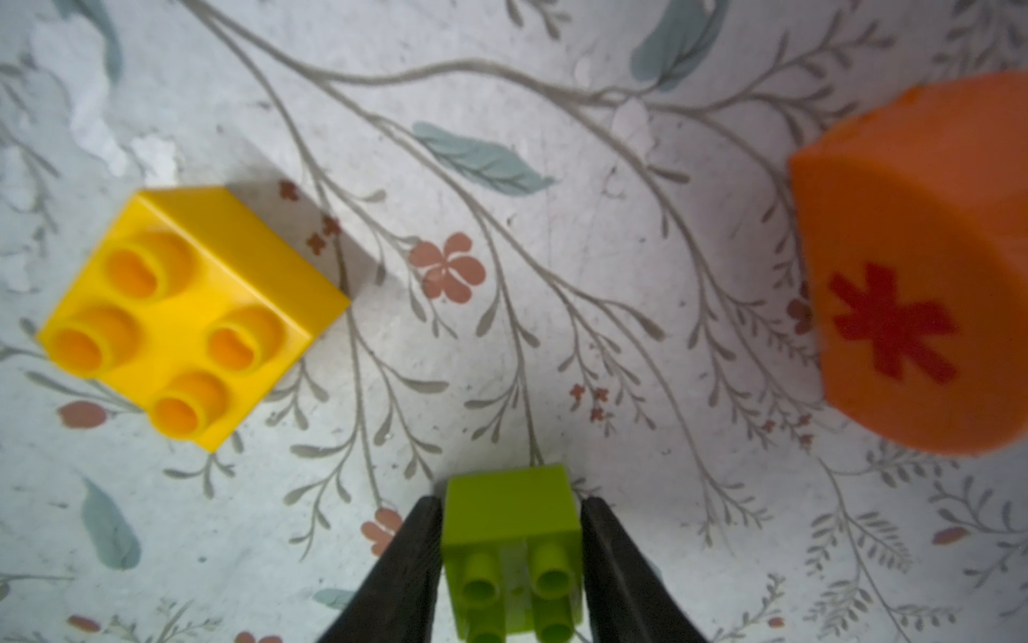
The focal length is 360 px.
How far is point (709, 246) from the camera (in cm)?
8.2
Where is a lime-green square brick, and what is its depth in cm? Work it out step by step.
Pixel: (512, 530)
Edge pixels: (444, 565), (581, 552)
Size in the image = √((581 − 444)² + (565 − 552)²) = 138 px
Physical size ≈ 3.1 cm
Distance from the camera = focal length × physical size ÷ size in the image = 360 × 3.1 ÷ 138 = 8.1 cm
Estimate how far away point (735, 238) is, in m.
0.081
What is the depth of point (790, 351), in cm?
9.2
